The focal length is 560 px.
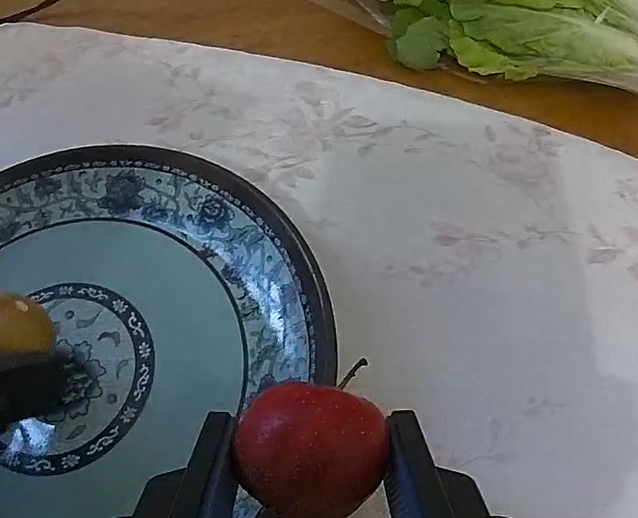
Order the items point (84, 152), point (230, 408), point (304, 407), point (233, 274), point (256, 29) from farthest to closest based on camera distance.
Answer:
1. point (256, 29)
2. point (84, 152)
3. point (233, 274)
4. point (230, 408)
5. point (304, 407)

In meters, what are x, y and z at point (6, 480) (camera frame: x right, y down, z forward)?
(-0.091, 0.063, 0.133)

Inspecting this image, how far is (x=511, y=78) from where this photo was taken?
260 millimetres

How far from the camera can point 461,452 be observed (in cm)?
14.4

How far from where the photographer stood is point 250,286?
6.74 inches

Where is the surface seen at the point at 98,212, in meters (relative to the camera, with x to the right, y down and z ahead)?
(-0.082, -0.018, 0.194)

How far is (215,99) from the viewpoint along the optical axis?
0.256 meters

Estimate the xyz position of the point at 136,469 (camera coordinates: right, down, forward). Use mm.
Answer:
(-50, 57, 137)

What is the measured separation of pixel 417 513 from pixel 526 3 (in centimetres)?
25.8

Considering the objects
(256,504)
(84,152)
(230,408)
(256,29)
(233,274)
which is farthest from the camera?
(256,29)

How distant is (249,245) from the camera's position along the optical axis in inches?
6.97

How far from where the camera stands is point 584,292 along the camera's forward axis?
7.02 inches

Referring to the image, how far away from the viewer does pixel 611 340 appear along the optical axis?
16.6cm

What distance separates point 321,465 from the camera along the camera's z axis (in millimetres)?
97

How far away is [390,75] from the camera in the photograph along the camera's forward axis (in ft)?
0.890

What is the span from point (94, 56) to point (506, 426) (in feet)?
0.945

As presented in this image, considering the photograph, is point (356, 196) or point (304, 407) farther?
point (356, 196)

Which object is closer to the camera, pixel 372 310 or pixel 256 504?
pixel 256 504

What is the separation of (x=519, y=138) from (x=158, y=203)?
15.7 cm

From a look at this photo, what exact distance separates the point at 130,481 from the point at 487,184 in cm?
16.8

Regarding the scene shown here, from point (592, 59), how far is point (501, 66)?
48mm

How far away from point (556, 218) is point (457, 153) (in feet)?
0.166
